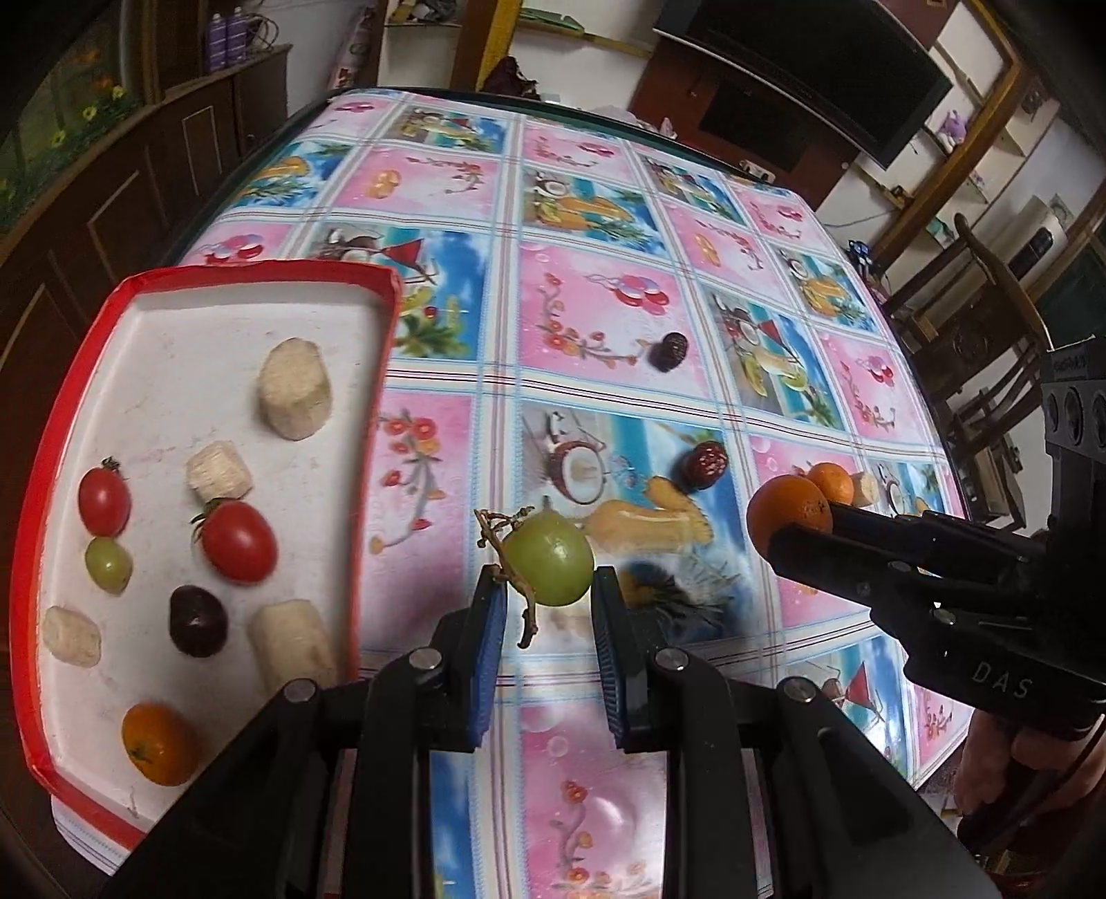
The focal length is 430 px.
(1) How wide is the green grape at (x=547, y=550) where the fingers would close on it in inches?
Solution: 0.8 in
(2) How far is the dark fruit at (x=708, y=460) from me, looking through this camera in inches?
Solution: 8.2 in
